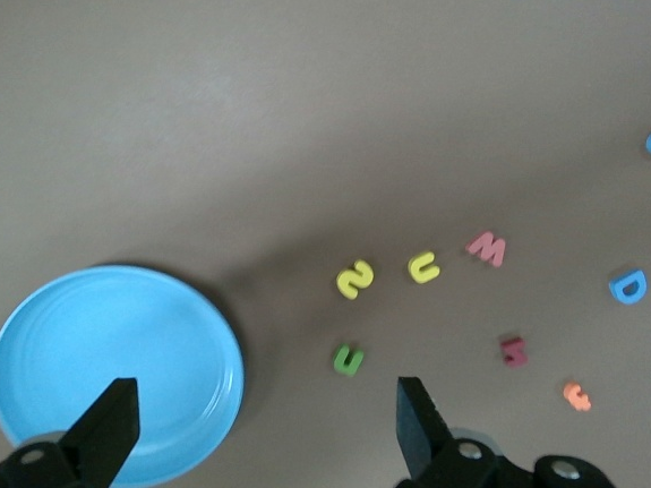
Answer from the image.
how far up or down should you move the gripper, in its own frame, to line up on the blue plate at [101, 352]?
down by 6.6 centimetres

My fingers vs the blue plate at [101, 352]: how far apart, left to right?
left by 15.4 centimetres

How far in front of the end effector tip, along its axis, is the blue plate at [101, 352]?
roughly 19.7 centimetres

